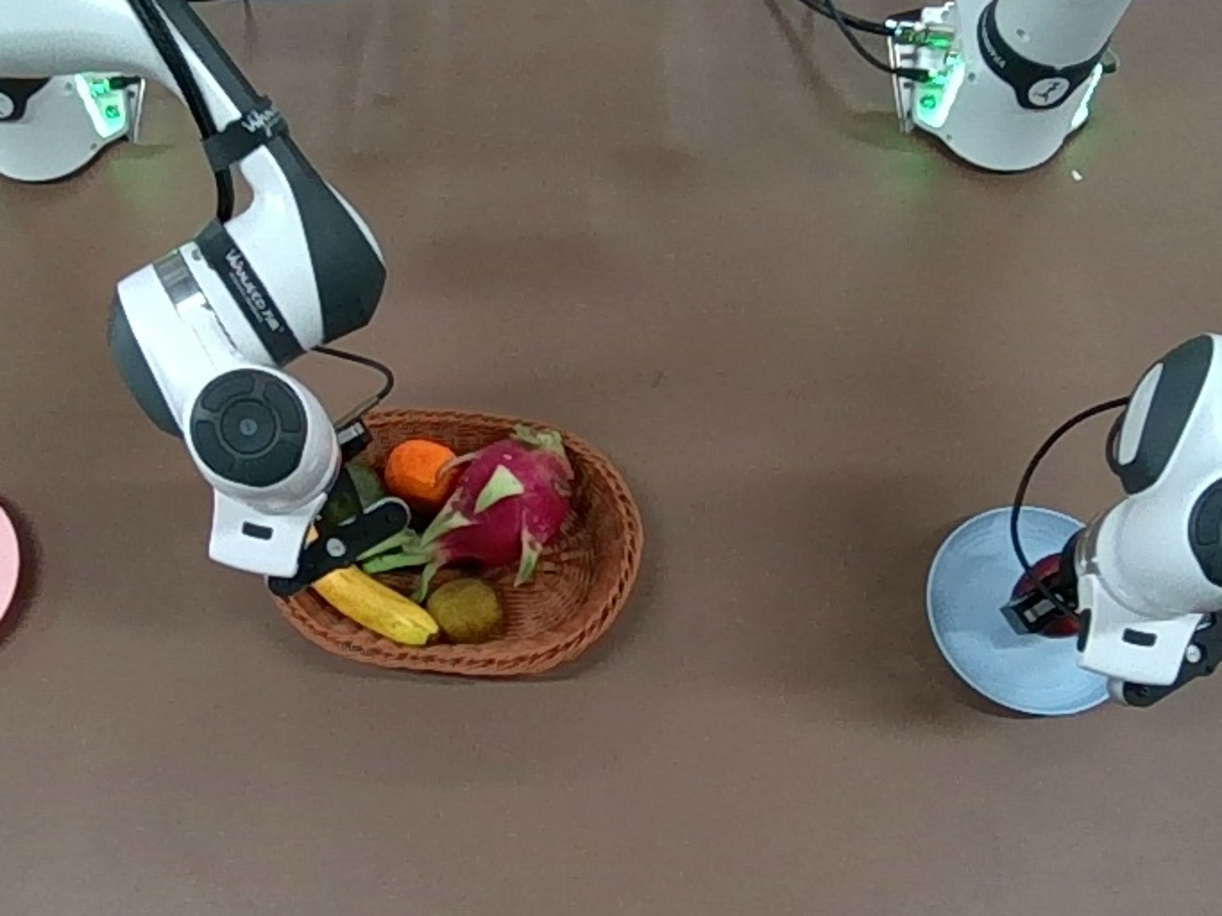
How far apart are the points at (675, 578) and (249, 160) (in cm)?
57.8
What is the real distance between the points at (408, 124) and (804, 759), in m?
0.79
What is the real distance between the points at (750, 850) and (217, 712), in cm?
49.5
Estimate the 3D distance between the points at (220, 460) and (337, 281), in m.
0.14
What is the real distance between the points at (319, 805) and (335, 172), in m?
0.68
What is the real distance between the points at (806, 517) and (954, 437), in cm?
17.6
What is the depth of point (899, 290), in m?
1.23
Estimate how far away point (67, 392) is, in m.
1.20
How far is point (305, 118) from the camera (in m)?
1.32
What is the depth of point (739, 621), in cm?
110.6
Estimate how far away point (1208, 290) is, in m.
1.22
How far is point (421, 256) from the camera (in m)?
1.25
